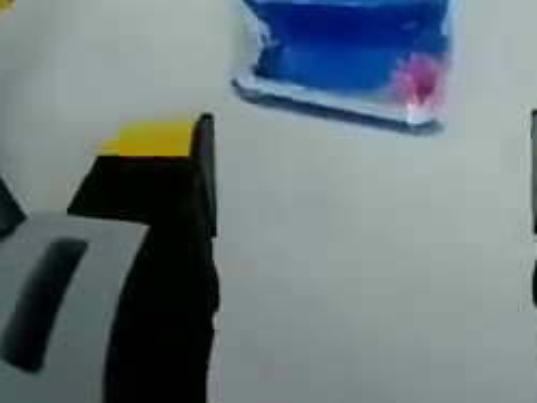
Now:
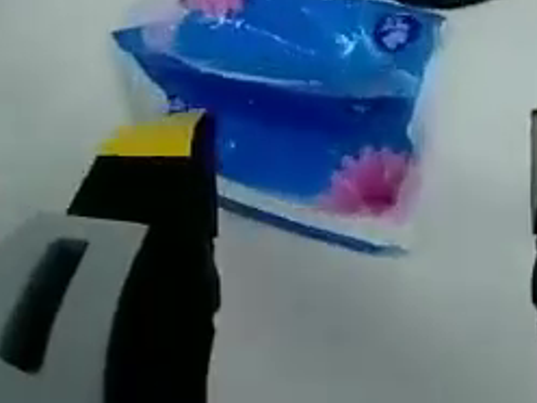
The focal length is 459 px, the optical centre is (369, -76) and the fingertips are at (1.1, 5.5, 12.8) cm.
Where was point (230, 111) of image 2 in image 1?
[315, 37]
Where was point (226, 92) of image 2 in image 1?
[318, 19]
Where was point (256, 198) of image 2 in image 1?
[330, 98]
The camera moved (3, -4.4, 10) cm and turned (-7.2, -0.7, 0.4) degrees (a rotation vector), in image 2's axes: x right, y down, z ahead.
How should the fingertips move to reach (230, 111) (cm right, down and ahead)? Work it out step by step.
Match in image 1: (315, 37)
Lens distortion: too large to triangulate
Depth by eye ≈ 17.0 cm
Right of the camera ≈ -5.7 cm
Down from the camera ≈ 7.6 cm
Offset = (right, down, depth) - fingertips = (-5.7, 7.6, 17.0) - (1.1, 5.5, 12.8) = (-6.8, 2.1, 4.2) cm
Would the fingertips close on that exact spot? no
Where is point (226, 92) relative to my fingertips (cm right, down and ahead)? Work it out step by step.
Match in image 1: (318, 19)
Lens distortion: too large to triangulate
Depth by eye ≈ 16.3 cm
Right of the camera ≈ -5.5 cm
Down from the camera ≈ 6.5 cm
Offset = (right, down, depth) - fingertips = (-5.5, 6.5, 16.3) - (1.1, 5.5, 12.8) = (-6.6, 1.0, 3.5) cm
Would the fingertips close on that exact spot? no
